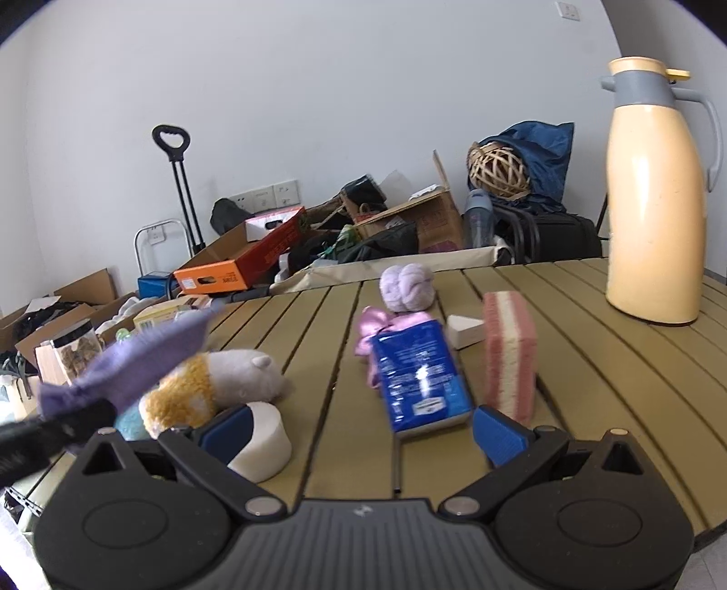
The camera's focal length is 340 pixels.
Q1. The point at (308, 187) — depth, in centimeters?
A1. The depth is 108.6cm.

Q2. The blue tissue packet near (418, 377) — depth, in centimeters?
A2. The depth is 22.4cm.

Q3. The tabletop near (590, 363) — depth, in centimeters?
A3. The depth is 25.5cm.

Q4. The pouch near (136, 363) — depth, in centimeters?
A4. The depth is 14.8cm.

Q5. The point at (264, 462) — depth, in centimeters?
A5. The depth is 20.2cm.

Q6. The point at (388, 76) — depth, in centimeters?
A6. The depth is 91.2cm.

